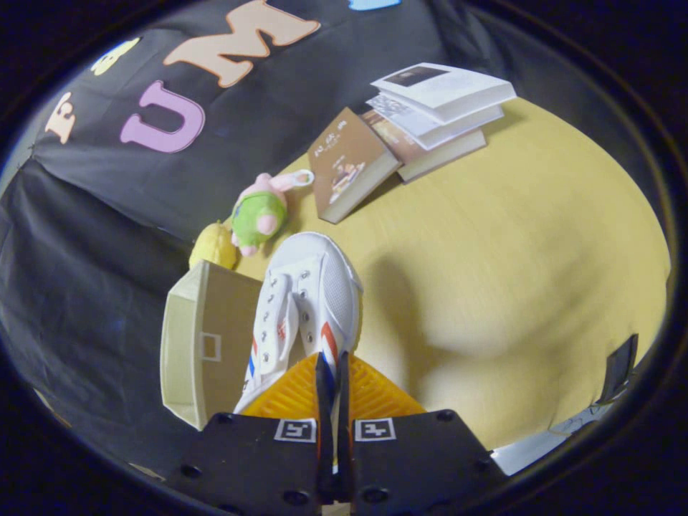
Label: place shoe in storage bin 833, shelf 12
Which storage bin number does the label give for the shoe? Bin 833
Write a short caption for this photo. A gripper reaches for a white sneaker on a table with books, a plush toy and a storage box.
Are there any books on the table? Yes, there are several.
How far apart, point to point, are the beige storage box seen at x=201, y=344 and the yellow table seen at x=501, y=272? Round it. It's about 14 inches.
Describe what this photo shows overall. A gripper with orange fingers is at a white sneaker on a yellowish table. Around the shoe are a beige storage box, a green and pink plush toy, a yellow object and some books. Dark fabric hangs behind the table with colourful letters on it.
